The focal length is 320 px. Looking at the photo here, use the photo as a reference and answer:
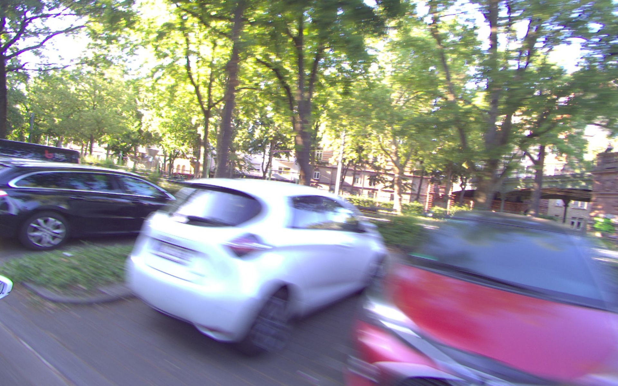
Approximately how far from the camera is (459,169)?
40602 millimetres

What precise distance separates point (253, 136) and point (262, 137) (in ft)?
26.4

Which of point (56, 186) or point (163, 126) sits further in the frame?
point (163, 126)

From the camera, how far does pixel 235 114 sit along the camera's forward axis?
6.29 m

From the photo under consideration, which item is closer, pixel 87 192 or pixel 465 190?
pixel 87 192

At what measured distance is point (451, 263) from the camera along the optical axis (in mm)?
3005

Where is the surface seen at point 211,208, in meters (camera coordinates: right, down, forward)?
(-0.91, 0.06, 2.94)

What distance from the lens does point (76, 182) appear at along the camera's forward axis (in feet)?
19.1

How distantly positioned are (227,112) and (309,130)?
19.6 ft

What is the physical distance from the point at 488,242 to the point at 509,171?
12.2 meters

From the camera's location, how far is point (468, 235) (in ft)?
10.7

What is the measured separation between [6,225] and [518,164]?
14.4 meters

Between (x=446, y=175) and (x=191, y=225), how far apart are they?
49.1 meters

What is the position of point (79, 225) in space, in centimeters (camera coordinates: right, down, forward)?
(-418, 41, 576)

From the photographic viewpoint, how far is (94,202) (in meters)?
5.92

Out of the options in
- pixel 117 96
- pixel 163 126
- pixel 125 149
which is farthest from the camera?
pixel 125 149

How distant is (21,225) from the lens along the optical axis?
5.17m

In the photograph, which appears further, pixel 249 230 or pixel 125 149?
pixel 125 149

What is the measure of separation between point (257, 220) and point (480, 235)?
6.87ft

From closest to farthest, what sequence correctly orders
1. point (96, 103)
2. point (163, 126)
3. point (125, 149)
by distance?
point (96, 103)
point (163, 126)
point (125, 149)

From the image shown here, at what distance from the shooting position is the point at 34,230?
5.32 meters

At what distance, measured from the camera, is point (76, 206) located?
18.7 feet

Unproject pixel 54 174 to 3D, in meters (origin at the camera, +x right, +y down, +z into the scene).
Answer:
(-4.54, -0.47, 5.64)
